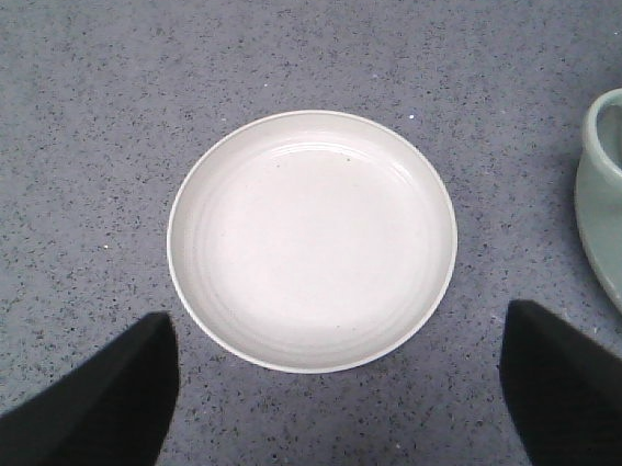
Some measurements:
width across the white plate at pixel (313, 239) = 7.5in
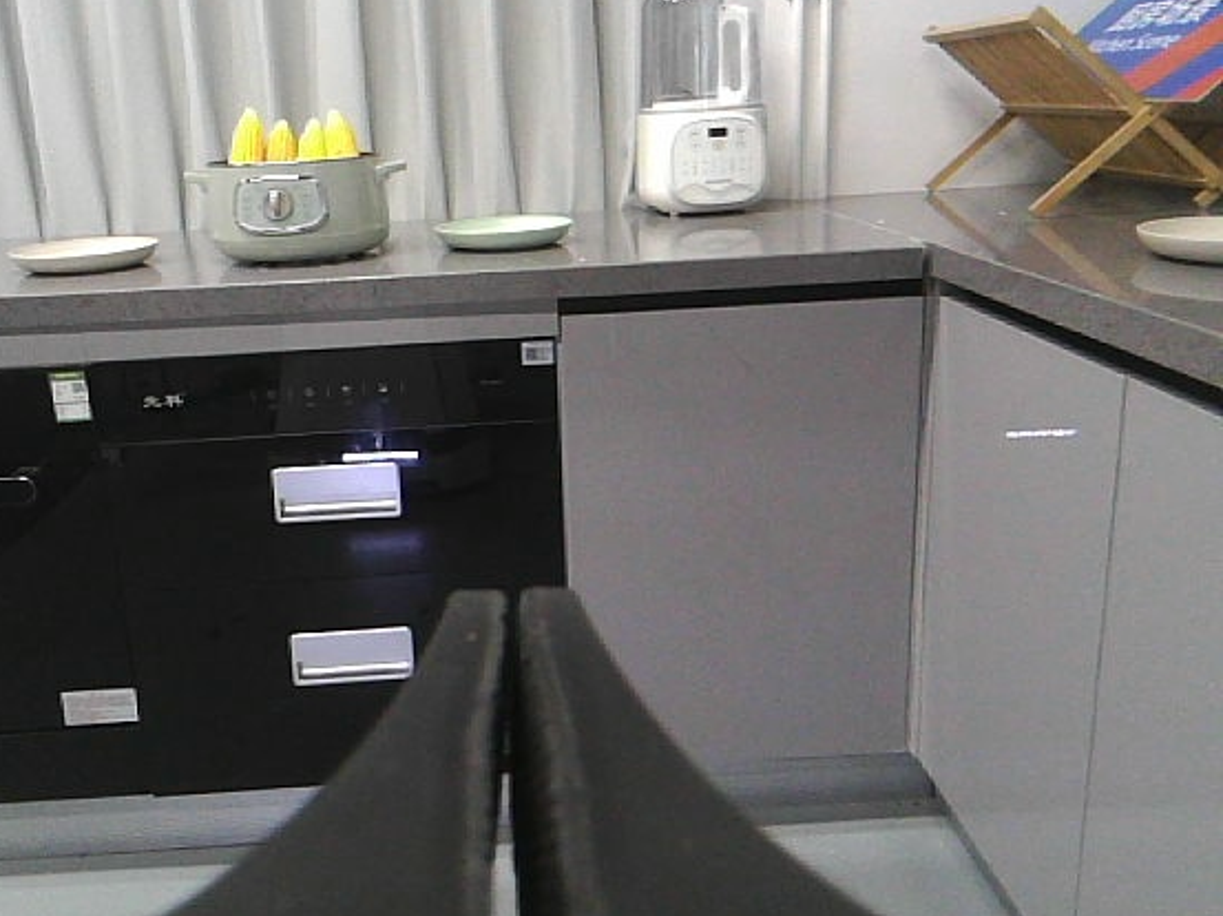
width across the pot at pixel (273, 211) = 4.8in
